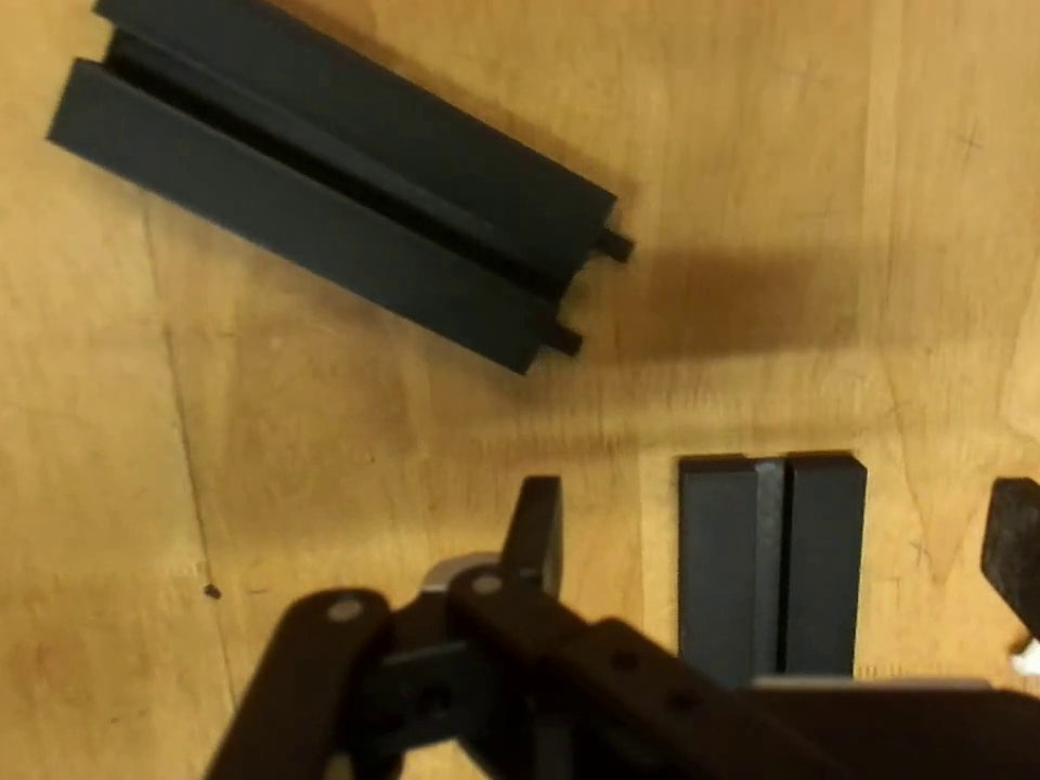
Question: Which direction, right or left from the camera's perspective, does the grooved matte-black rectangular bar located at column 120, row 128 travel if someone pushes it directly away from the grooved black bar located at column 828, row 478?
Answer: left

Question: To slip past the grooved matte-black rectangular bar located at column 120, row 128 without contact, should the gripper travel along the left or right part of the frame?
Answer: right

